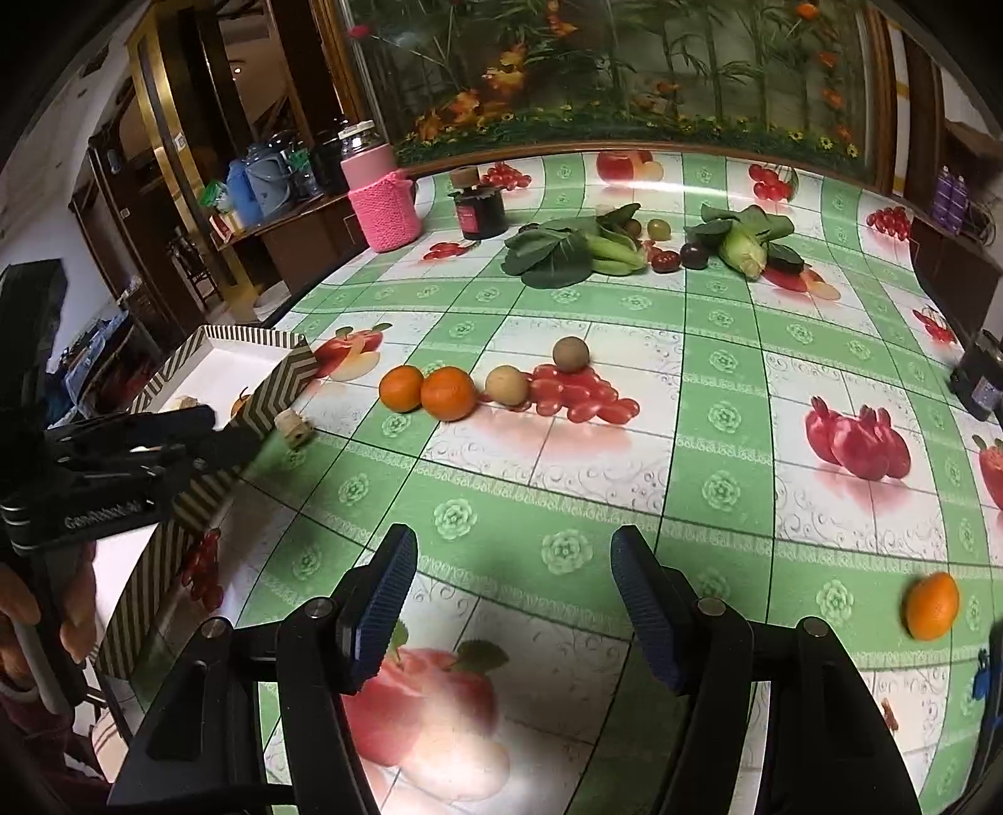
The width of the orange at pixel (447, 392) is 1.3 in.
The tan round fruit at pixel (506, 386) sits 8.4 in from the camera.
In reality, the tan round fruit at pixel (506, 386) is 1.0 in wide.
